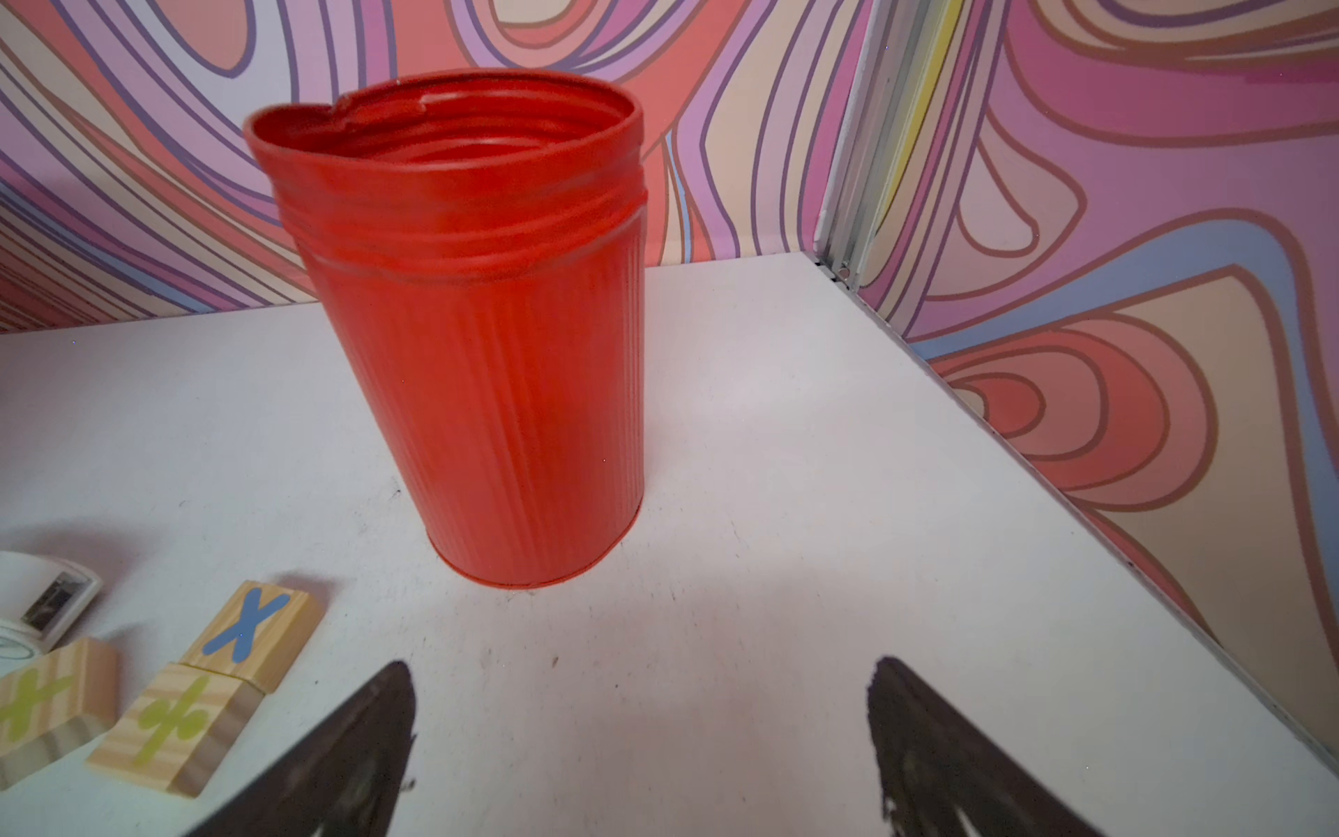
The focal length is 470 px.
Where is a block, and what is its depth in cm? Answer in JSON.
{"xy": [164, 748], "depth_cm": 14.7}
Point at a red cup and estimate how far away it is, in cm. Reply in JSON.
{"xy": [462, 187], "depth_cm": 9.8}
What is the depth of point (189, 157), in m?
0.32
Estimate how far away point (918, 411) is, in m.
0.28
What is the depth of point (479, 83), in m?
0.16
